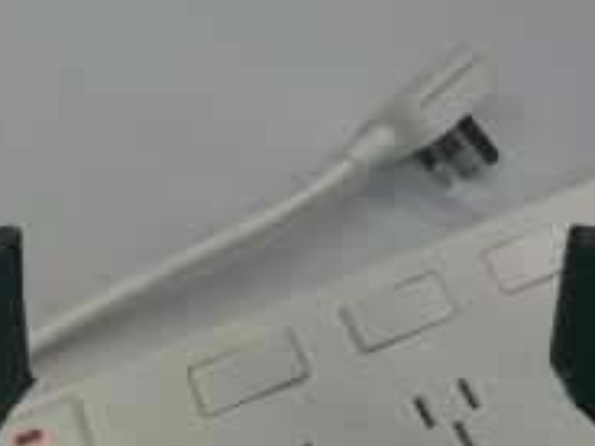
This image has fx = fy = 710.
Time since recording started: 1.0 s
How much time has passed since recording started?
1.0 s
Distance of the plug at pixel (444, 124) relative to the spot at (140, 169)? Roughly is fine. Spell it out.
Four inches.
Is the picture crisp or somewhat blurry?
Somewhat blurry
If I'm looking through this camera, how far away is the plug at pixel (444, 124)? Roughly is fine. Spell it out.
Eight inches.
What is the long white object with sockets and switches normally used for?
Powering several electrical devices
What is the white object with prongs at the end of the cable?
It is an electrical plug.
